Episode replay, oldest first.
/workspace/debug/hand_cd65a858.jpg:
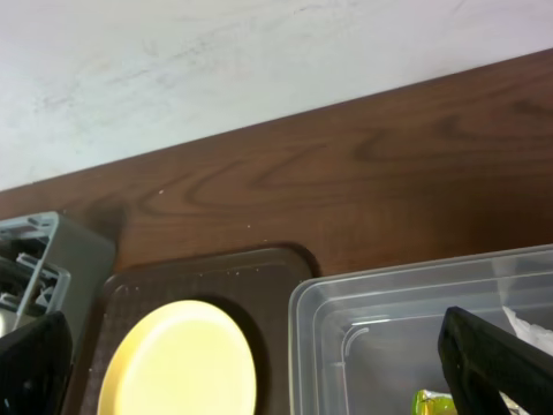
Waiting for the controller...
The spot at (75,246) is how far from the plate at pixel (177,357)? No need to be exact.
~199 millimetres.

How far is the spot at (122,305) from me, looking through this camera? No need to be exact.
~465 millimetres.

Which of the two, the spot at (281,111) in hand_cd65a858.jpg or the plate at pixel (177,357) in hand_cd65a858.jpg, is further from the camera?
The spot at (281,111) in hand_cd65a858.jpg.

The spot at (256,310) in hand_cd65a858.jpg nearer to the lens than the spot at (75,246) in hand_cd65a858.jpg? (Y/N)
Y.

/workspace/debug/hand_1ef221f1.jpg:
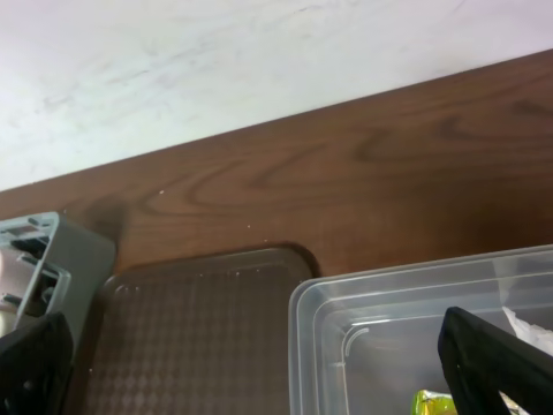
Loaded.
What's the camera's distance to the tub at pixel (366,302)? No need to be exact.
~305 millimetres.

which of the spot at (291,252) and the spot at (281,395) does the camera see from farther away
The spot at (291,252).

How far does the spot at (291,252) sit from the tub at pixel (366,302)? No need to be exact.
~121 millimetres.

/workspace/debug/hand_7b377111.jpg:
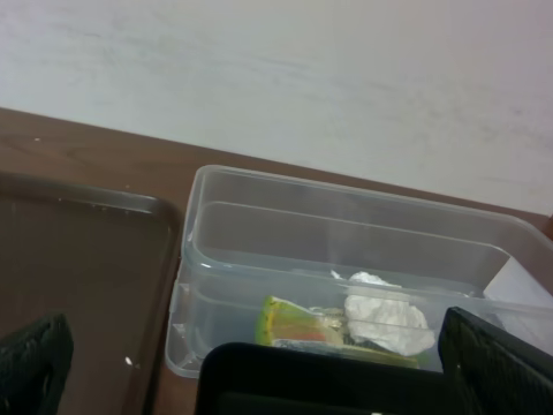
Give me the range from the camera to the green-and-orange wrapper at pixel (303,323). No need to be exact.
~291 millimetres.

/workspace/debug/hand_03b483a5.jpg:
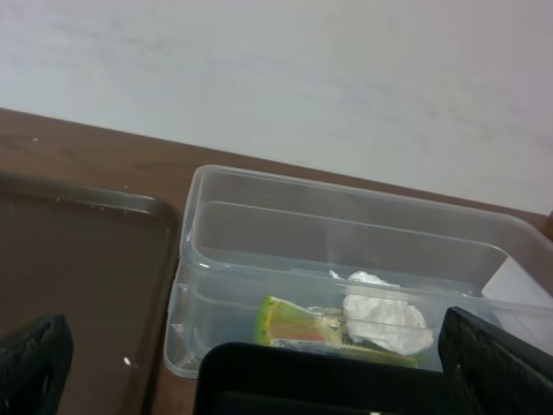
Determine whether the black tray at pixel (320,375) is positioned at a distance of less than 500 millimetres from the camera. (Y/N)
Y.

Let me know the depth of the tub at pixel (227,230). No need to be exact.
~343 millimetres.

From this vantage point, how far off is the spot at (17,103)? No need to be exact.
~555 millimetres.

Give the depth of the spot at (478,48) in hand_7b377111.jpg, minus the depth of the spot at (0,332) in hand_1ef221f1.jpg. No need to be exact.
166 millimetres.

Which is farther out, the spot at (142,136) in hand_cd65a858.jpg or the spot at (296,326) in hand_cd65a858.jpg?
The spot at (142,136) in hand_cd65a858.jpg.

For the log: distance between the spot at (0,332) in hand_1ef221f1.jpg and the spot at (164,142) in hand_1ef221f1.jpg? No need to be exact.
~339 millimetres.

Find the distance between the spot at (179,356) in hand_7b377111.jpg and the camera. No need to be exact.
~262 millimetres.

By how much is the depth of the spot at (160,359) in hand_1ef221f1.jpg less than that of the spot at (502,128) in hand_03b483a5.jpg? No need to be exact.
197 millimetres.

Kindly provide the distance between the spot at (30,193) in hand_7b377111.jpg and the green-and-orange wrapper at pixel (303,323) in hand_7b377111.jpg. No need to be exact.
~322 millimetres.

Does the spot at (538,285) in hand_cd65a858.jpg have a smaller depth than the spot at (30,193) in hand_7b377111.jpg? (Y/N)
Y.

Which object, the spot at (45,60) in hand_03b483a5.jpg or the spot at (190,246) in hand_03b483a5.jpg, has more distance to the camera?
The spot at (45,60) in hand_03b483a5.jpg.

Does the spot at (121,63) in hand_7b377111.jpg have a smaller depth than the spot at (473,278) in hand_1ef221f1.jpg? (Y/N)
N.

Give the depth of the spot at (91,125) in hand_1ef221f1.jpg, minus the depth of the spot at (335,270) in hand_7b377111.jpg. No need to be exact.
180 millimetres.

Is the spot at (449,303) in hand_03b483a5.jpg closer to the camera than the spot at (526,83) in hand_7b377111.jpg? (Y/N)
Y.

